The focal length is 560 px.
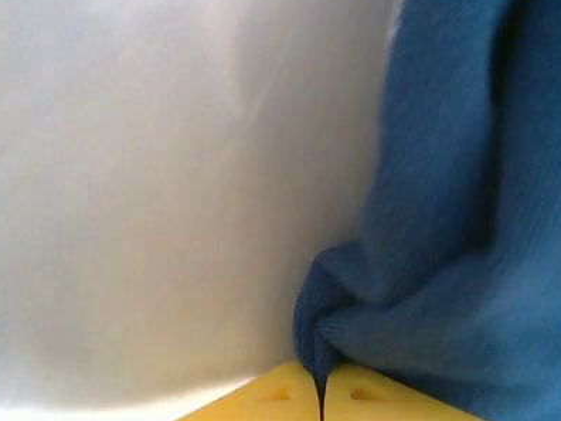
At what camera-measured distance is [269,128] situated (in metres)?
0.076

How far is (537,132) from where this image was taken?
73 millimetres

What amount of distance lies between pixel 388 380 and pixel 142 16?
0.060m

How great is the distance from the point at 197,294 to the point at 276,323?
1.6 centimetres

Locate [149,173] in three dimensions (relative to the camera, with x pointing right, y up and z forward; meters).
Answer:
(-0.017, 0.005, 0.073)

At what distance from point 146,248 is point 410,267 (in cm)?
3.7

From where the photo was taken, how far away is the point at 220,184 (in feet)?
0.254

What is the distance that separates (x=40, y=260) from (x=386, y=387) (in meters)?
0.050

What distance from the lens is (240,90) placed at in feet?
0.235

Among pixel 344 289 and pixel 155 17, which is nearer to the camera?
pixel 155 17

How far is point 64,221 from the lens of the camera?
0.235ft

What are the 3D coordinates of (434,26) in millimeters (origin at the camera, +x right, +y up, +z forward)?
(20, 24, 69)

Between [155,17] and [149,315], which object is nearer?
[155,17]

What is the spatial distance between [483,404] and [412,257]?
2.8cm

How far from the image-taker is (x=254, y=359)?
9.7cm

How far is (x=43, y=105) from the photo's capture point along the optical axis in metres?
0.064

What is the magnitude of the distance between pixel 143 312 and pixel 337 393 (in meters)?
0.030

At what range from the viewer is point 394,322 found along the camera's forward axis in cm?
8.1

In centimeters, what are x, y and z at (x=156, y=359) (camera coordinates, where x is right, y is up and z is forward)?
(-1.9, -2.3, 8.8)

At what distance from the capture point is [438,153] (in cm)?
7.4
